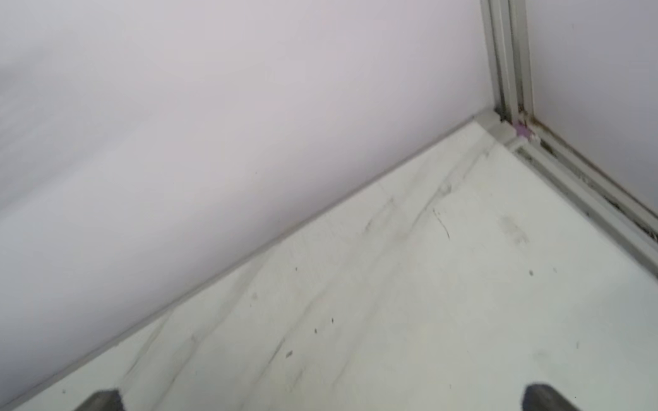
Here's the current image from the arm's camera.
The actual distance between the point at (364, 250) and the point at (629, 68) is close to 0.278 metres.
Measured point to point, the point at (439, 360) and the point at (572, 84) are 0.272 metres apart.
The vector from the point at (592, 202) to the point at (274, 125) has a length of 0.320 metres.
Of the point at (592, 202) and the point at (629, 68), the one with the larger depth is the point at (592, 202).
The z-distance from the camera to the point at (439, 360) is 0.374 metres.
